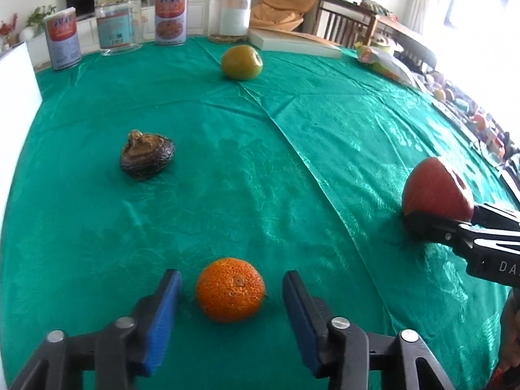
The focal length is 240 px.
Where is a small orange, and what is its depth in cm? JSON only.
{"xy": [229, 289], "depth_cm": 10.4}
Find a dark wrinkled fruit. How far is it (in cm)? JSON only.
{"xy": [146, 153], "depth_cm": 15.0}
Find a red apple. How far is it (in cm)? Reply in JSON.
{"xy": [434, 189], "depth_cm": 12.3}
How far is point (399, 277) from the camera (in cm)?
13.5
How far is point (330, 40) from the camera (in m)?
1.72
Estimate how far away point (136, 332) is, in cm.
7.1
